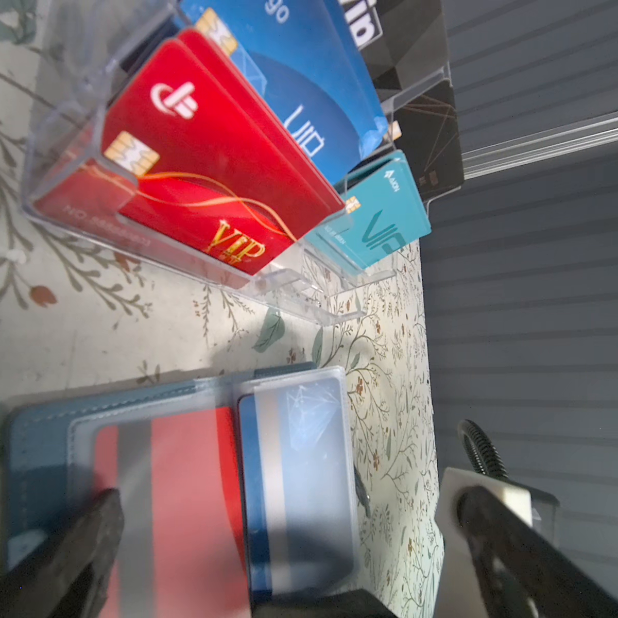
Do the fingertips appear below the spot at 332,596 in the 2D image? No.
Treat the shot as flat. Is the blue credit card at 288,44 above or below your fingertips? Above.
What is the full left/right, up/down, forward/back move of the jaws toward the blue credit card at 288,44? Right: 0.0 inches / up: 4.1 inches / forward: 2.0 inches.
